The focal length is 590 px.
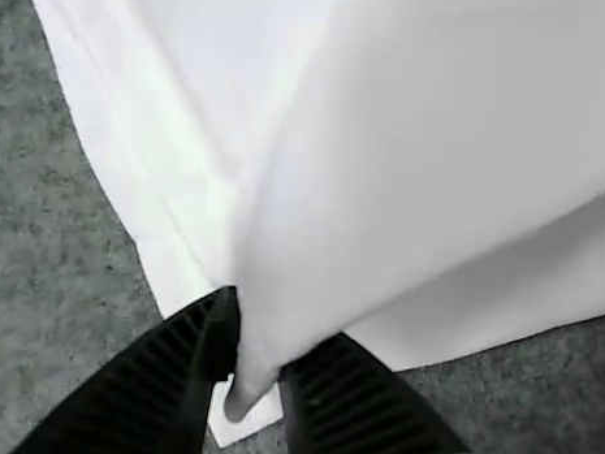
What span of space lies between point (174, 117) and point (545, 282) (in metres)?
0.103

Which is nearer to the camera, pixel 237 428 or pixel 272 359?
pixel 272 359

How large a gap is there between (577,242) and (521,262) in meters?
0.014

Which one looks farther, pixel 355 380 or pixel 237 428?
pixel 237 428

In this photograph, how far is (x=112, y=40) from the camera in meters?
0.160

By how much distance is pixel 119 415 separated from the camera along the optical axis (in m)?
0.091

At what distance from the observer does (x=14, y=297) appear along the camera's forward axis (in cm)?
17.1

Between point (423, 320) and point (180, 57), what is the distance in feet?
0.308

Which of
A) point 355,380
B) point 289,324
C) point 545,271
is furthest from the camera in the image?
point 545,271

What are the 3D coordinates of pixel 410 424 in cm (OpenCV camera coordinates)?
(1.6, 3.0, 9.2)

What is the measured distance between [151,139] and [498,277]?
96 millimetres

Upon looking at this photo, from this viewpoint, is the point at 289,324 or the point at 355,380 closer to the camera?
the point at 355,380

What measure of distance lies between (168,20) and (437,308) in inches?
4.10

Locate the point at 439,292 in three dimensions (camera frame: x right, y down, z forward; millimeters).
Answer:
(34, 16, 151)

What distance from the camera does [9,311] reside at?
17.2 cm

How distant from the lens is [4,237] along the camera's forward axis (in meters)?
0.171

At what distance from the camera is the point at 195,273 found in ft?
0.537

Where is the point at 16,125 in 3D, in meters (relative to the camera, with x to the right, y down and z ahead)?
(-0.084, -0.030, 0.170)

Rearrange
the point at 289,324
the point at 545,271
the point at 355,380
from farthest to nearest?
the point at 545,271 → the point at 289,324 → the point at 355,380

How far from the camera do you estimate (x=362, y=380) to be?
0.103 meters

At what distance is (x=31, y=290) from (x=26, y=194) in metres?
0.028

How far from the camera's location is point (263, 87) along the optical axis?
154 mm

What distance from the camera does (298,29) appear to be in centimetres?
15.4
